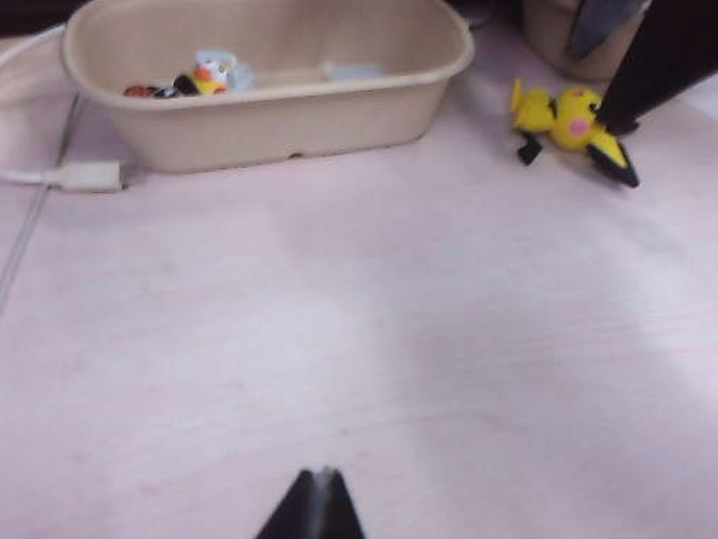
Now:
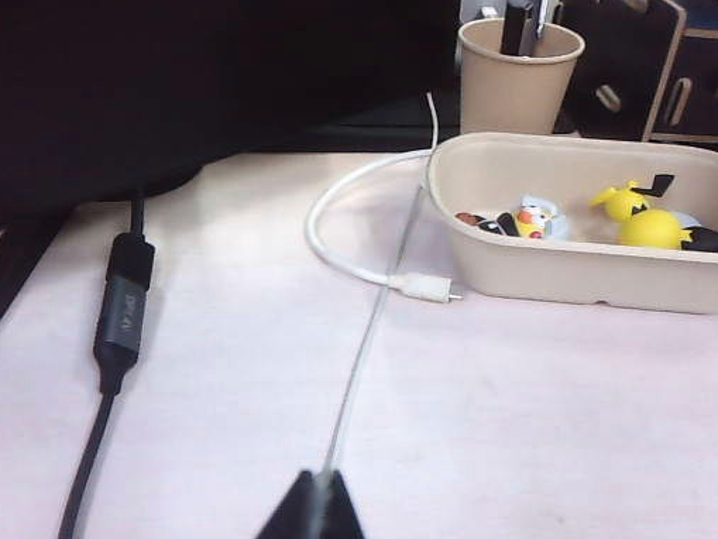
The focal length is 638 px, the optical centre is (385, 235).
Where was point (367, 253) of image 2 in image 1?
[21, 152]
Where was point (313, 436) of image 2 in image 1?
out of view
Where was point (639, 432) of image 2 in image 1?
[327, 278]
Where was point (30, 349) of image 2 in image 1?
out of view
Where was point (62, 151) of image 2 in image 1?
out of view
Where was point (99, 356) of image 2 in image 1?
out of view
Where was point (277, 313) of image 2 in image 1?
out of view
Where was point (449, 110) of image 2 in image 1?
out of view
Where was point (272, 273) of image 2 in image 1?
out of view
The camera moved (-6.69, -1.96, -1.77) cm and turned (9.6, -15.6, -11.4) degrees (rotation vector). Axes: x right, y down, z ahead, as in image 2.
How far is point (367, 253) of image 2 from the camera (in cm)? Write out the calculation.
Same point in image 1: (21, 152)
Lens distortion: small
Corrected for the turn = (21, 152) rotated by (-9.6, 15.6, 11.4) degrees = (238, 216)
Parallax in x = 238 - 367 = -129 px
Pixels from centre = 238 - 385 = -147 px
Depth = (focal length * move right - pixels from centre * move ahead) / parallax = (638 * (-6.69) - (-147) * (-1.77)) / (-129) = (-4268.22 - 260.19) / (-129) = -4528.41 / (-129) = 35.1 cm
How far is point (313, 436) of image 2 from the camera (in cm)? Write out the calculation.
Same point in image 1: out of view, so can't triangulate
Depth: about 25.8 cm
